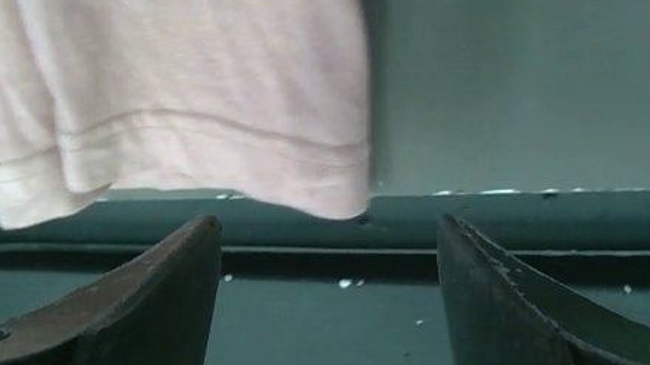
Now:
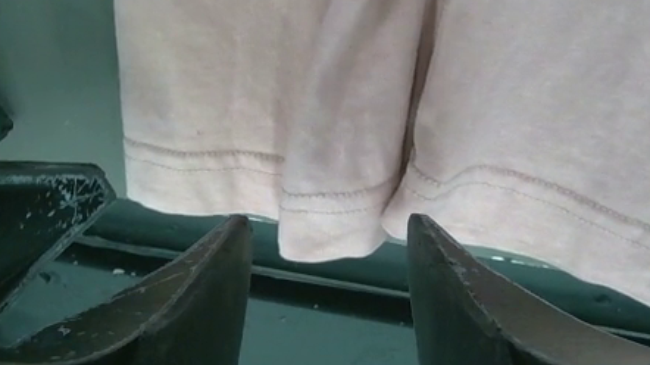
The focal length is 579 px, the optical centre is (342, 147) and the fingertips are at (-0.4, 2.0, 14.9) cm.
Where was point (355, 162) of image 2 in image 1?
[16, 131]
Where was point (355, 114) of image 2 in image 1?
out of view
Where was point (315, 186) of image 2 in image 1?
out of view
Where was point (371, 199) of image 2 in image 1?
[47, 161]
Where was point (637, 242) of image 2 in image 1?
[283, 154]
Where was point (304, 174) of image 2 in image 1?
out of view
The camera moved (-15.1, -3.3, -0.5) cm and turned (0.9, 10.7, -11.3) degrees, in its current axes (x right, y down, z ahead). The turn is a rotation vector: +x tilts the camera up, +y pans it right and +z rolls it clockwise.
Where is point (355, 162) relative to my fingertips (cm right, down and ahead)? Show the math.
In image 1: (16, 131)
Lens distortion: small
Corrected for the turn = (16, 131) rotated by (-0.9, -10.7, 11.3) degrees = (-133, 55)
Disparity in x = -133 − 355 = -488 px
Pixels from centre = -133 − 342 = -475 px
Depth = (focal length × move right − pixels from centre × move ahead) ÷ disparity = (579 × (-15.1) − (-475) × (-0.5)) ÷ (-488) = (-8742.9 − 237.5) ÷ (-488) = -8980.4 ÷ (-488) = 18.4 cm
Right of the camera = (x − centre x) × depth ÷ focal length = (355 − 342) × 18.4 ÷ 579 = 0.4 cm
Down from the camera = (y − centre y) × depth ÷ focal length = (162 − 147) × 18.4 ÷ 579 = 0.5 cm
From the fingertips = (right, down, depth) − fingertips = (0.4, 0.5, 18.4) − (-0.4, 2.0, 14.9) = (0.8, -1.5, 3.5) cm
Between the fingers? no
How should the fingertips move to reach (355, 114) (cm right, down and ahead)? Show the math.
In image 1: out of view, so can't triangulate
Estimated depth ≈ 17.7 cm
Right of the camera = (x − centre x) × depth ÷ focal length = (355 − 342) × 17.7 ÷ 579 = 0.4 cm
Down from the camera = (y − centre y) × depth ÷ focal length = (114 − 147) × 17.7 ÷ 579 = -1.0 cm
From the fingertips = (right, down, depth) − fingertips = (0.4, -1.0, 17.7) − (-0.4, 2.0, 14.9) = (0.8, -3.0, 2.8) cm
Between the fingers? no
